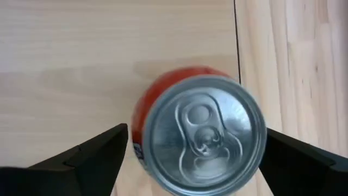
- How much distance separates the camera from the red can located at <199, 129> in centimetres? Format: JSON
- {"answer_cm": 8.0}
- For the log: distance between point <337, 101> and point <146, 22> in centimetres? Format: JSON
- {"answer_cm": 32.7}
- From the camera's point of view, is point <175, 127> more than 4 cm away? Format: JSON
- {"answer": true}
